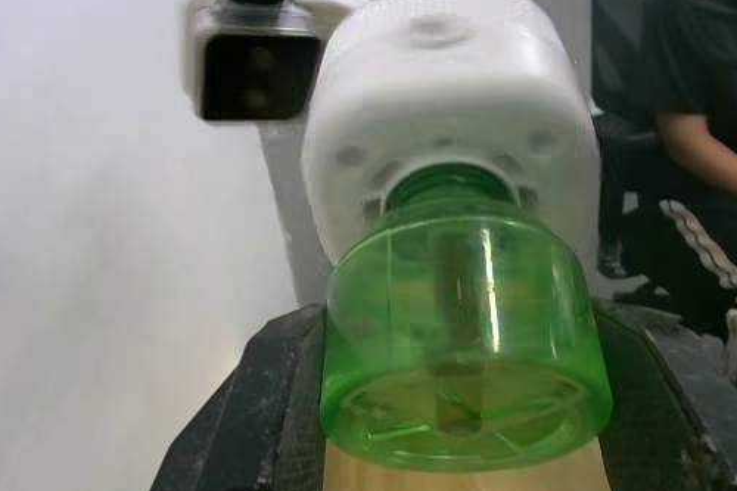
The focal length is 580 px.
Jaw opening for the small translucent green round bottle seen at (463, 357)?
40 mm
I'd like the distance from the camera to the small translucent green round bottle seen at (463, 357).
75 mm
